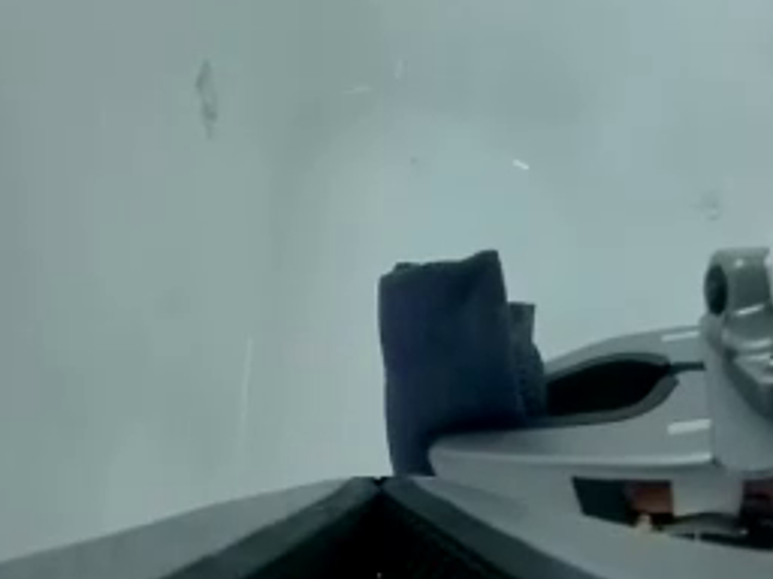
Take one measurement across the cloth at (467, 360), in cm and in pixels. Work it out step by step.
Physical size ≈ 5.9 cm
Edge pixels: (383, 373), (535, 351)
Size in pixels = √((535 − 383)² + (373 − 351)²) = 154 px
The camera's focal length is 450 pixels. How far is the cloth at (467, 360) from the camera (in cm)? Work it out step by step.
Distance from the camera = focal length × physical size / size in pixels = 450 × 5.9 / 154 = 17.2 cm
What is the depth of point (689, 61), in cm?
47.7
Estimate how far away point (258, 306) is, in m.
0.514
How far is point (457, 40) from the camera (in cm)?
72.8
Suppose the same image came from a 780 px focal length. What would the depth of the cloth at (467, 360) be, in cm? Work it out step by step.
Distance from the camera = focal length × physical size / size in pixels = 780 × 5.9 / 154 = 29.9 cm
